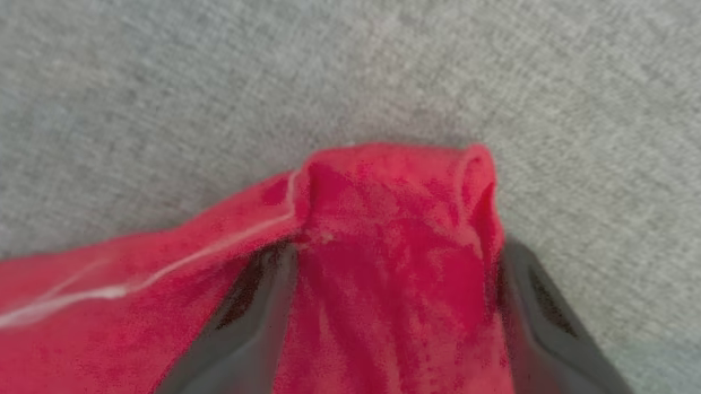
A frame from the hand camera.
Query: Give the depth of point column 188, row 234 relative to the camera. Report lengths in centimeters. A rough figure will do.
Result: around 9 centimeters
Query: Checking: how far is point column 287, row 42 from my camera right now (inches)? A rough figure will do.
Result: around 3 inches
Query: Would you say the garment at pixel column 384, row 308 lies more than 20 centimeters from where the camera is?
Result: no
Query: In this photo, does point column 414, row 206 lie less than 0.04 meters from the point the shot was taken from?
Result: no
